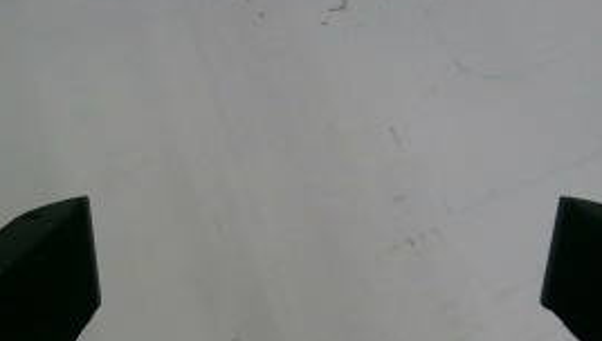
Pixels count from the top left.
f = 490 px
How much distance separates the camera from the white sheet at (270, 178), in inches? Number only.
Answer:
11.4
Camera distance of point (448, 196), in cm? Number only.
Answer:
30.8
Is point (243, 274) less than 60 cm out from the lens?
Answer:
yes
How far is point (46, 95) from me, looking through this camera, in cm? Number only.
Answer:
27.8
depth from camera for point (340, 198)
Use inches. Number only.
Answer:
11.6
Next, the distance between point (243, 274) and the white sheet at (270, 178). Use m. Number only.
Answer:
0.059
